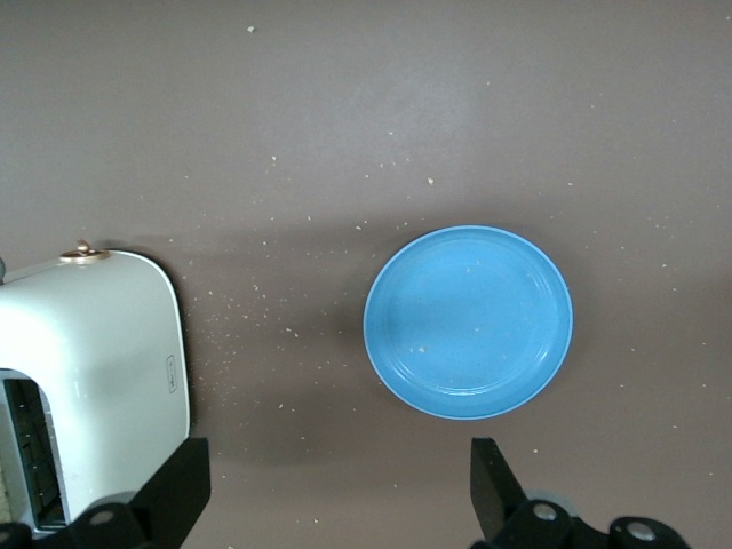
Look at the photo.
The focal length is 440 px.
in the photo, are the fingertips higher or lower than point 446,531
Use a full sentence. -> The fingertips are higher in the photo.
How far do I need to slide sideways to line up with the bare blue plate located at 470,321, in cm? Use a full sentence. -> The TCP must translate sideways to align with the bare blue plate located at 470,321, by 11 cm to the right.
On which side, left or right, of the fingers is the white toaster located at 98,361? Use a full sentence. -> Horizontally, the white toaster located at 98,361 is offset from the gripper to the left.
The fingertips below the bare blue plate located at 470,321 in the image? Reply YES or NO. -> YES.
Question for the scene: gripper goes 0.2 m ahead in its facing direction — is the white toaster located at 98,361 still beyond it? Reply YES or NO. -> NO
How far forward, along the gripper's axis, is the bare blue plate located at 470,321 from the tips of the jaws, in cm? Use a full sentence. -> To be level with the bare blue plate located at 470,321, the gripper must still advance 28 cm.
